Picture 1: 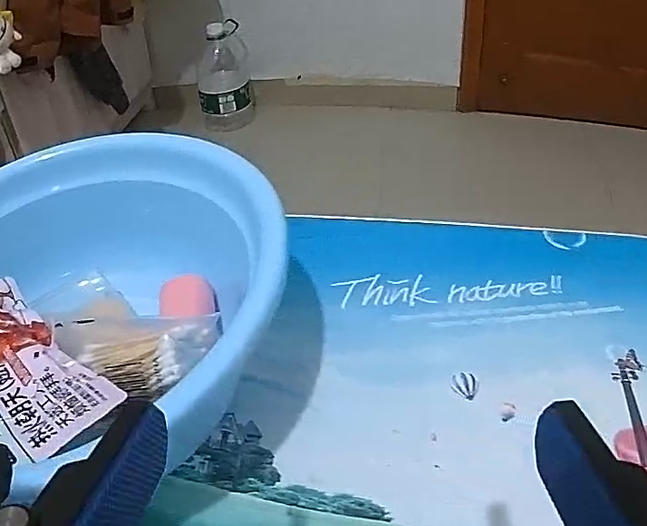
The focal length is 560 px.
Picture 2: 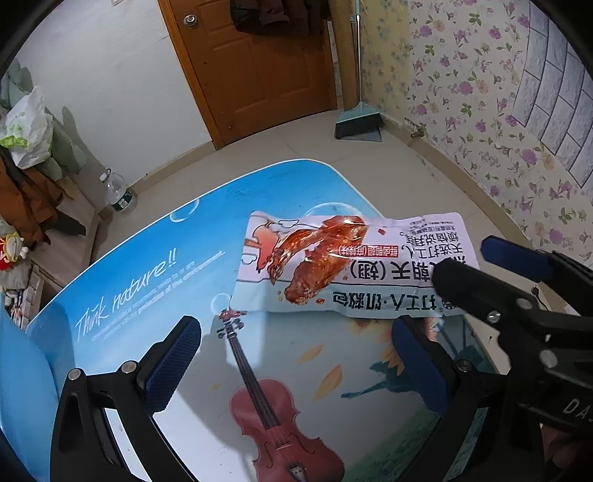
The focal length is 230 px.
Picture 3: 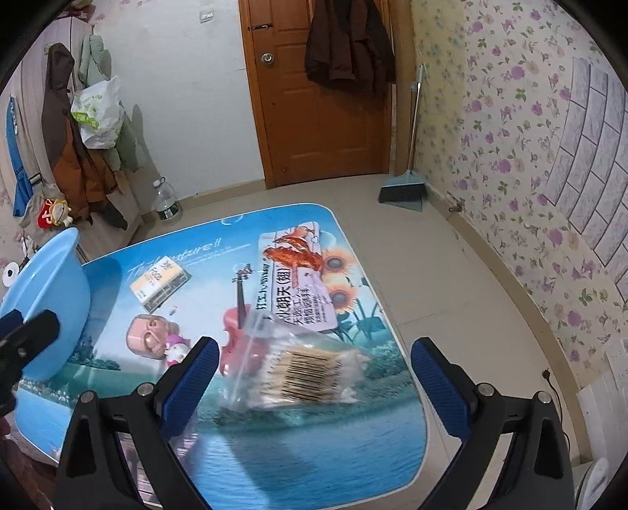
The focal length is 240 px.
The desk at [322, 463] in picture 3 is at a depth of 0.4 feet.
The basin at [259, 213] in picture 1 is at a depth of 0.9 feet.
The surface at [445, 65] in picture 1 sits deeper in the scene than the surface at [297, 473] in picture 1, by 4.2 feet.
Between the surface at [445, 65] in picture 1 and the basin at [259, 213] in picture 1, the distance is 4.8 feet.
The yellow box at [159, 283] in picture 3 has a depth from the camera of 0.7 feet.
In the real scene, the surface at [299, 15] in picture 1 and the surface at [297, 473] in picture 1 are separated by 4.9 feet, point to point.
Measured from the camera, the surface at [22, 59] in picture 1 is 3.0 feet away.
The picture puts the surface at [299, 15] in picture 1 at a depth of 5.0 feet.
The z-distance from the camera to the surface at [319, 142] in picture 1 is 5.1 feet.
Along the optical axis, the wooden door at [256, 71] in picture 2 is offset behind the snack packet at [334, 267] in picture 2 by 2.9 feet.
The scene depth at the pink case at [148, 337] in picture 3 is 0.6 feet.
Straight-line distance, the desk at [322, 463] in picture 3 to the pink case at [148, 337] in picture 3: 0.6 feet.
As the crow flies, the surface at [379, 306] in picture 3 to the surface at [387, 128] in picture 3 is 5.3 feet.
